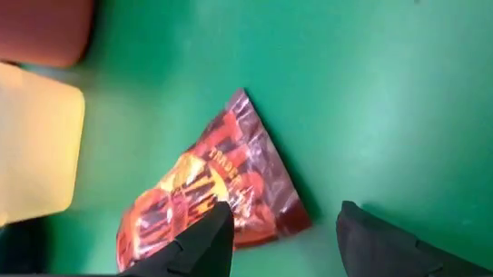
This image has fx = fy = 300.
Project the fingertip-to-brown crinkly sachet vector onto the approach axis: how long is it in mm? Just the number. 37
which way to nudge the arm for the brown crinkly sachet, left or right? left
